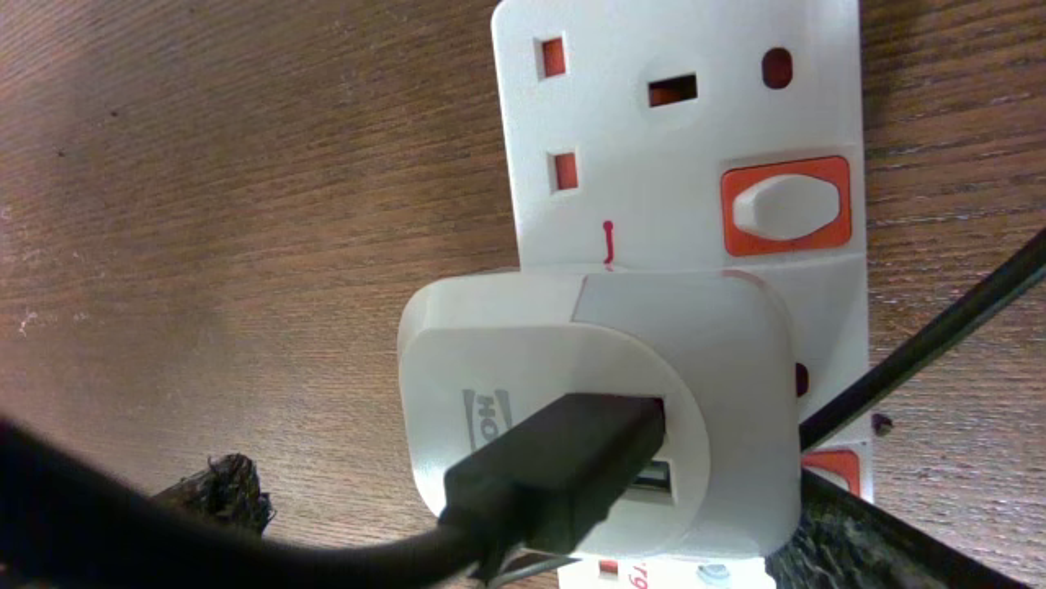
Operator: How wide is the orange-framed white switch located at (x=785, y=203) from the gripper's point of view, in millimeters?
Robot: about 21mm
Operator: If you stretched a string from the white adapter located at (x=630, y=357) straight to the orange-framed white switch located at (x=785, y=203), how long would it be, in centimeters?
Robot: about 4.4cm
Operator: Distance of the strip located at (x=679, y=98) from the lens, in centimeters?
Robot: about 9.8cm
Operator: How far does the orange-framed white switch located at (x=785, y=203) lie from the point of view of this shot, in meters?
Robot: about 0.092m
